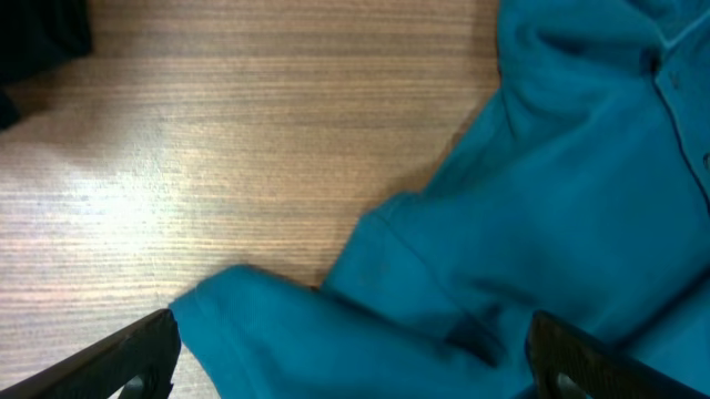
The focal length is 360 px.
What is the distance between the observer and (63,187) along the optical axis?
184mm

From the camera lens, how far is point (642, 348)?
22.9 cm

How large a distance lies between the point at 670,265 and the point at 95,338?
0.35 metres

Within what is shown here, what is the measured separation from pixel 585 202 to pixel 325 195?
0.16 meters

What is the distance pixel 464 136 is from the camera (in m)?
0.22

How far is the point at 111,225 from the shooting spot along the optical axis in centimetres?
18.7

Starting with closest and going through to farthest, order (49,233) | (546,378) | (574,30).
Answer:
(546,378)
(49,233)
(574,30)

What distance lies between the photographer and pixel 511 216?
214mm

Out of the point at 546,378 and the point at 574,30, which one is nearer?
the point at 546,378

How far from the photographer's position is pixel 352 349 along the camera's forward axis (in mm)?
199

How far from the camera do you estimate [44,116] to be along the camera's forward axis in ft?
0.60

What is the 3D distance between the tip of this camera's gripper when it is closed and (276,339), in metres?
0.12

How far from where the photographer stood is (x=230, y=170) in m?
0.20

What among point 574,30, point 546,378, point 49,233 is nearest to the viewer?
point 546,378

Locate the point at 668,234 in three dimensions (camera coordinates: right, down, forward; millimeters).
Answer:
(204, 22, 232)

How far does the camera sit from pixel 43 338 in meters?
0.18

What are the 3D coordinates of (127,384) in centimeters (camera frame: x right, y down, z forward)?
(-4.8, 3.9, 7.5)

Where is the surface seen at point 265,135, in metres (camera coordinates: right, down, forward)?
(-0.050, -0.036, 0.201)

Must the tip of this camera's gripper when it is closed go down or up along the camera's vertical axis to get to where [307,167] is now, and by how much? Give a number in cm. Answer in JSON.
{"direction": "up", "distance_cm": 5.2}

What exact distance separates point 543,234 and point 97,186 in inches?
9.91

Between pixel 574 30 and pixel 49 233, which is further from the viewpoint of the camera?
pixel 574 30

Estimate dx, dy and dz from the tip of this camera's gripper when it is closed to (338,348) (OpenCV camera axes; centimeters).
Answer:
(-0.8, 4.8, 10.3)

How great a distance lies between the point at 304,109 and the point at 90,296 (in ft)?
0.49

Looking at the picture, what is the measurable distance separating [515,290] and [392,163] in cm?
10.7

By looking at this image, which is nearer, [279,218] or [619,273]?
[279,218]

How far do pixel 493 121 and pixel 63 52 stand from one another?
0.781 ft

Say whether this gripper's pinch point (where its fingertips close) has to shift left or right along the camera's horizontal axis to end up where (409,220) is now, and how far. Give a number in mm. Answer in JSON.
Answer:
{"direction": "right", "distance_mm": 32}
